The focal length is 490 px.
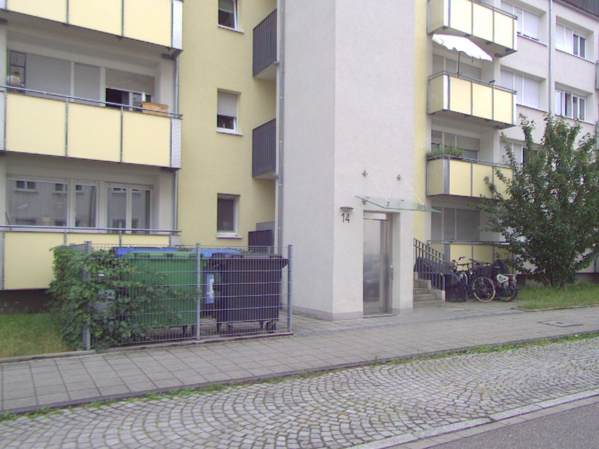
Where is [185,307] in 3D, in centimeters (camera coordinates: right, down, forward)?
(-182, 127, 768)

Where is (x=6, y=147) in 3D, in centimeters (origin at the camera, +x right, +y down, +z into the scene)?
(-601, -151, 995)

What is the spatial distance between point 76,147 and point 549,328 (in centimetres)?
1046

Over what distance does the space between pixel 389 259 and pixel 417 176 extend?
6.74m

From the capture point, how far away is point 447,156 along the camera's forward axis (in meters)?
18.8

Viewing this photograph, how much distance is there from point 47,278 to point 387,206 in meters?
7.59

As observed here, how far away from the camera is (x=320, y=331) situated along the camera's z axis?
28.6 ft

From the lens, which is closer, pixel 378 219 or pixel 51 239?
pixel 51 239

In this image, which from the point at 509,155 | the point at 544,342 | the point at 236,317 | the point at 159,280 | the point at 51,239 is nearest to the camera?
the point at 159,280

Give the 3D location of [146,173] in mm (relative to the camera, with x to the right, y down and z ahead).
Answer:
(-3865, -1242, 12285)

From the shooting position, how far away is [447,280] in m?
13.7

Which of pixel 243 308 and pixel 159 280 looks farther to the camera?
pixel 243 308

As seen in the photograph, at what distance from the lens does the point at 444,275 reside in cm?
1387

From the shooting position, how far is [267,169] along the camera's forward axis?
508 inches

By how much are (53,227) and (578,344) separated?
37.4 ft

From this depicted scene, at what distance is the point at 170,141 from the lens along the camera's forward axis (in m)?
11.8

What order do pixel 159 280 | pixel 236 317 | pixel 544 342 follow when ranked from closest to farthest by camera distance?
pixel 159 280, pixel 236 317, pixel 544 342

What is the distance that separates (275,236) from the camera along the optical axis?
1220 cm

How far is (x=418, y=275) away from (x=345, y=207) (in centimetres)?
460

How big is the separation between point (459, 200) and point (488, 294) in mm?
6148

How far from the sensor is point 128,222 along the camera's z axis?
499 inches

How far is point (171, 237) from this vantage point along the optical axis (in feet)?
38.3

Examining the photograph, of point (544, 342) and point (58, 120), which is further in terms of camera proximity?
point (58, 120)
